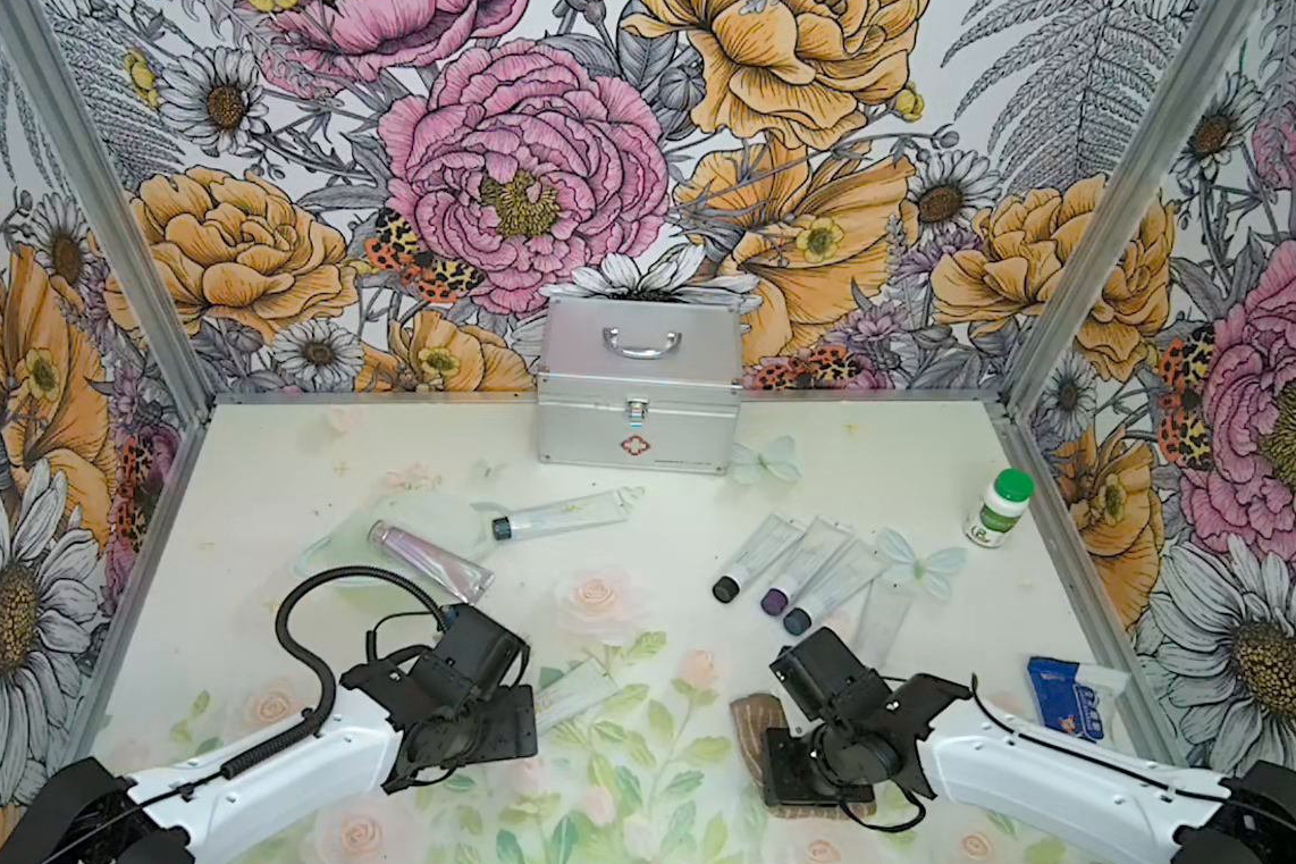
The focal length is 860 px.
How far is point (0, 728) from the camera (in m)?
0.850
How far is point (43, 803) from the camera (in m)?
0.451
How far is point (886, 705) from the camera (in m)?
0.649
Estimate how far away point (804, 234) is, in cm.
107.4
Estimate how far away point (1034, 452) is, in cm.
124.2
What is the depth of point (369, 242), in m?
1.080
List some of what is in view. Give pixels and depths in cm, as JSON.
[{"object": "white bottle green cap", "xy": [1004, 504], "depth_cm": 101.7}]
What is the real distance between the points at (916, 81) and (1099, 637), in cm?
66.9
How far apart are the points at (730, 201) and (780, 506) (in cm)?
38.9
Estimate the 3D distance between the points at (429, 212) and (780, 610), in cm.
63.4
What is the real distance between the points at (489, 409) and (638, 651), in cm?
44.6
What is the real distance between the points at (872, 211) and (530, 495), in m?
0.549
